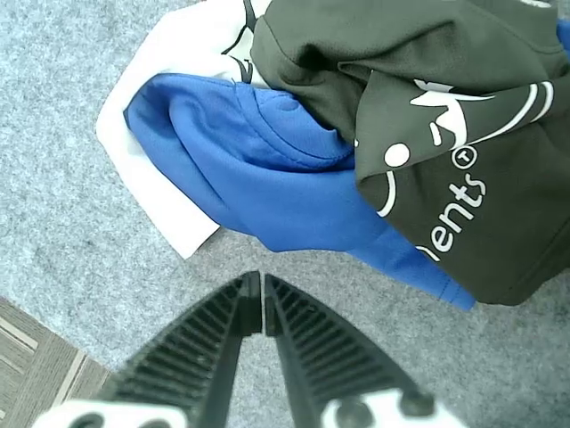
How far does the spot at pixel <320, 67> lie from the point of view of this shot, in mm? 185
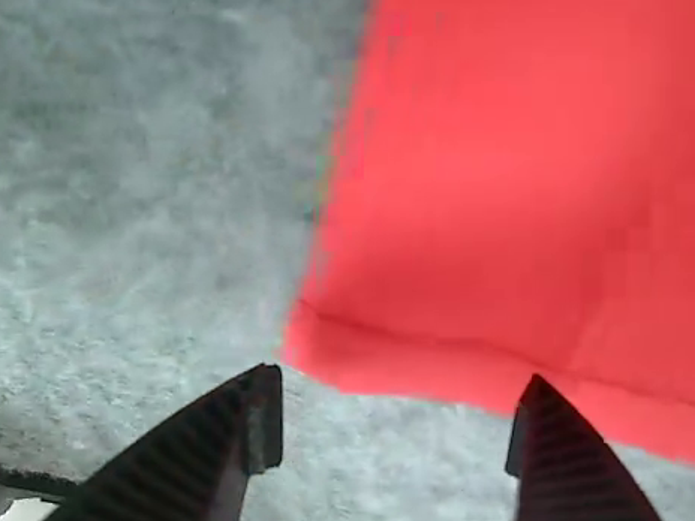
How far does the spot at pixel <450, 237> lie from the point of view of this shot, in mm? 124
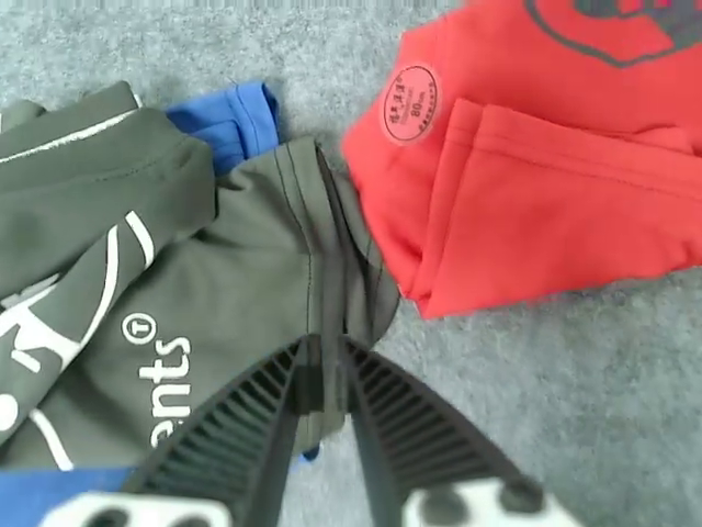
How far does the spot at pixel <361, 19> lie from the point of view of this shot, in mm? 240
